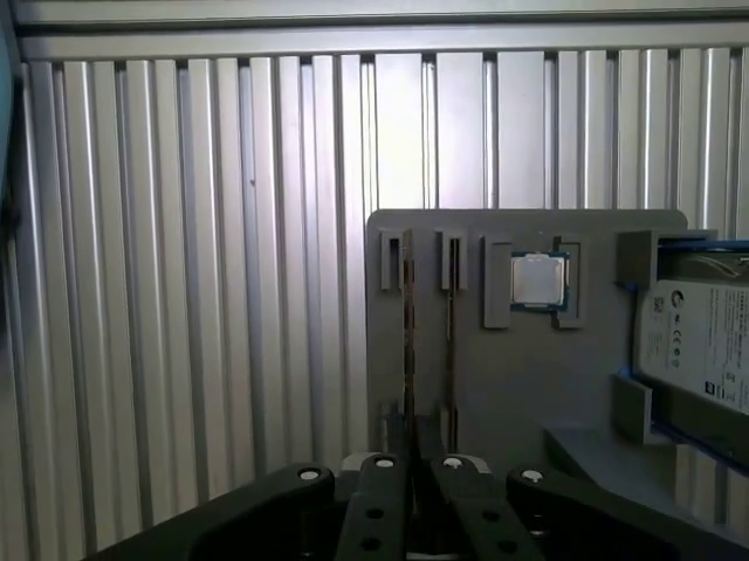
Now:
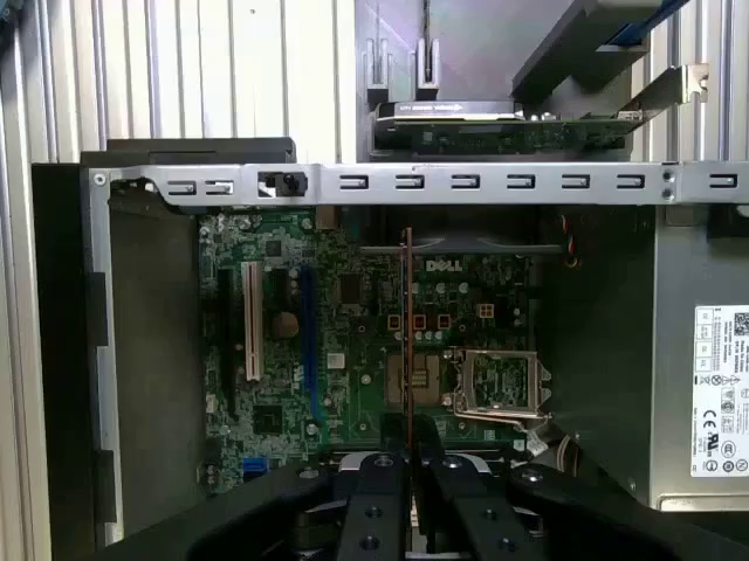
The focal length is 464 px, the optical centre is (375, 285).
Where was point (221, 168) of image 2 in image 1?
out of view
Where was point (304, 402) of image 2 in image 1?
out of view
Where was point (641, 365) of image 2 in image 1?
out of view
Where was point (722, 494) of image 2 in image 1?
out of view
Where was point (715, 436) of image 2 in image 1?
out of view
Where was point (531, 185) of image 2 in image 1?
out of view
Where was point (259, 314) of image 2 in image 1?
out of view
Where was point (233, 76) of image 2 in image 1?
[230, 415]
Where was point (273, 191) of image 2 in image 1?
out of view
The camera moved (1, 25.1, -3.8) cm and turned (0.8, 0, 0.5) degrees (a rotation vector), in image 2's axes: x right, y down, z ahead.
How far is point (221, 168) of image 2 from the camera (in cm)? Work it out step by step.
Match in image 1: out of view, so can't triangulate
Estimated depth ≈ 18.2 cm
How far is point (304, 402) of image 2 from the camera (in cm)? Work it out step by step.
Match in image 1: out of view, so can't triangulate
Estimated depth ≈ 35.0 cm
